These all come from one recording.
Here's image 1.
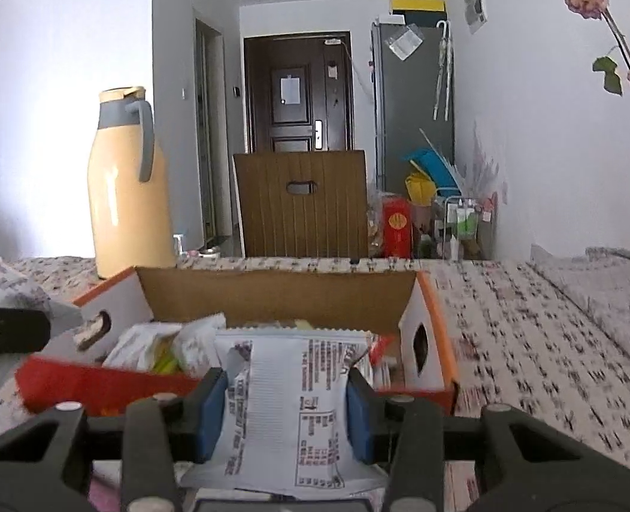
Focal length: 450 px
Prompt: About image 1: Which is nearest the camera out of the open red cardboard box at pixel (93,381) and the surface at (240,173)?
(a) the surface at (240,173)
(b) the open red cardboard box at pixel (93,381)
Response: (b)

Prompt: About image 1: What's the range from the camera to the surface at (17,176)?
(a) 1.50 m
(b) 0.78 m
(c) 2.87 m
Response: (c)

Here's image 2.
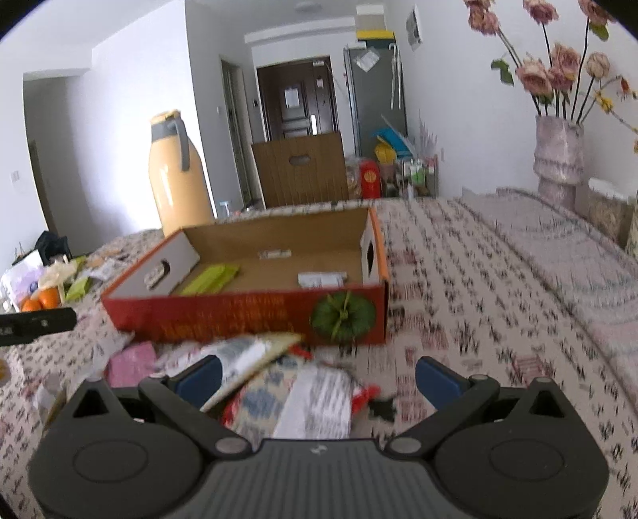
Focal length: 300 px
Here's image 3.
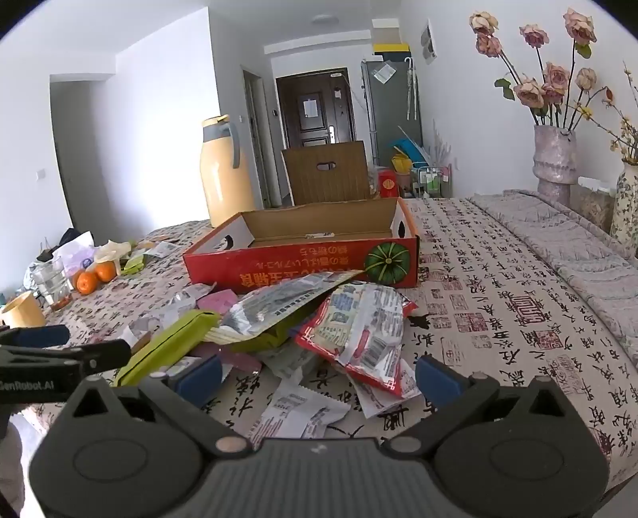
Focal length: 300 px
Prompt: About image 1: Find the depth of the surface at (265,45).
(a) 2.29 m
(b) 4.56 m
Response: (b)

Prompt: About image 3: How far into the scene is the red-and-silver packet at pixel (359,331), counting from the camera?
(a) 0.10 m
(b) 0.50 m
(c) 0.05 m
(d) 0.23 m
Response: (d)

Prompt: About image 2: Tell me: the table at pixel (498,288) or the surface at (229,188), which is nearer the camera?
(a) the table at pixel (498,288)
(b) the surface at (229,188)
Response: (a)

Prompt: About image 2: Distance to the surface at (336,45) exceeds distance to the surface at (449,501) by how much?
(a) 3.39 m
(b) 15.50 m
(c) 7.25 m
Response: (a)

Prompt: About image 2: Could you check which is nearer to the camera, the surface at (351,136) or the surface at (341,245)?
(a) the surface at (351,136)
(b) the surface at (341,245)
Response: (b)

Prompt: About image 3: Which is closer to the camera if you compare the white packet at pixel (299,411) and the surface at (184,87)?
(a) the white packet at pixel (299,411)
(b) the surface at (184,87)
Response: (a)

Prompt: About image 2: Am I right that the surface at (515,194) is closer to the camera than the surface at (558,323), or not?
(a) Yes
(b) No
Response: (b)

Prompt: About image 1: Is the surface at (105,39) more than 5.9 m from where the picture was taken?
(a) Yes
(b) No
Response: (b)

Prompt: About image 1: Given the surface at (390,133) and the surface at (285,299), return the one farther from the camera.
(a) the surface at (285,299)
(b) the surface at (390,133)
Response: (b)

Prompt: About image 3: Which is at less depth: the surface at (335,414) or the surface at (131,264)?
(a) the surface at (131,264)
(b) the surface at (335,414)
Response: (b)

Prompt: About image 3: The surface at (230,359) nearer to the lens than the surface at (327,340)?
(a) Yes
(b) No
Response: (b)

